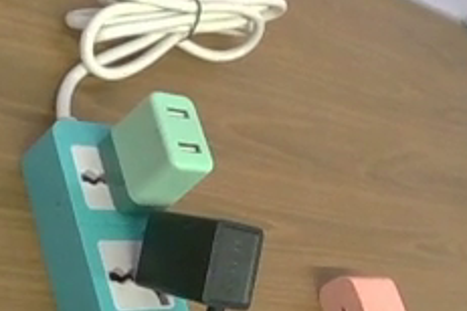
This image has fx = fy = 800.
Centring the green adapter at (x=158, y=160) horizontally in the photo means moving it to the right.
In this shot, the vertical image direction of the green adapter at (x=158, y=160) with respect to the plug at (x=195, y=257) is up.
